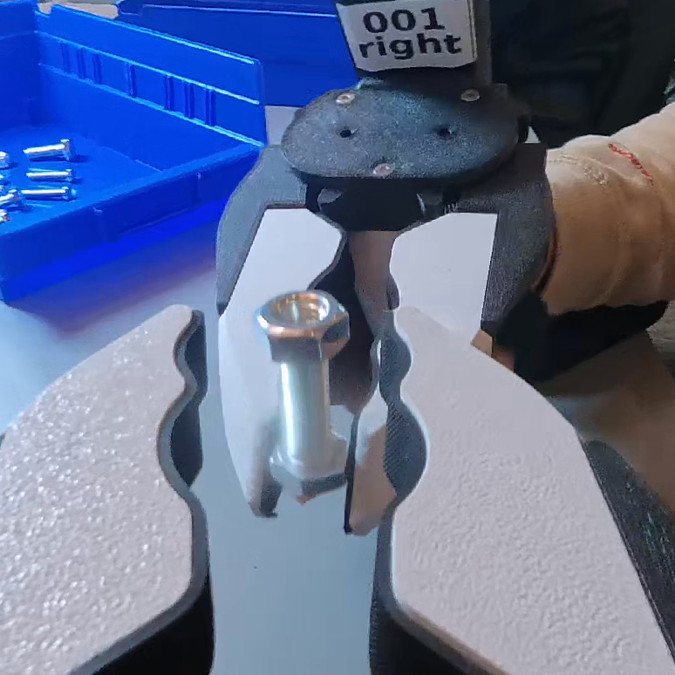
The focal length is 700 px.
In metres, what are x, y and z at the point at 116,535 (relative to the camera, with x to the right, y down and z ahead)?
(-0.025, 0.022, 0.077)

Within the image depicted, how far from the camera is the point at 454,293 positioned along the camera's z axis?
17.9cm

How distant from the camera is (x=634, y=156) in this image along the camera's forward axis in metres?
0.36

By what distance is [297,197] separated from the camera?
21.3cm

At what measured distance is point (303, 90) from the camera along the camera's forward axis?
2.642 feet

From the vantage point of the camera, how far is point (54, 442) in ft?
0.29

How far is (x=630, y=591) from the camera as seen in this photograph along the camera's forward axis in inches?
2.92

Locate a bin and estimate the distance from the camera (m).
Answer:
(39, 142), 0.606 m

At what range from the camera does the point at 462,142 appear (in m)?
0.21

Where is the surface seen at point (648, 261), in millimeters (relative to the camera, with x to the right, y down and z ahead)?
(148, -36, 350)

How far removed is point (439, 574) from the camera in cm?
7.5
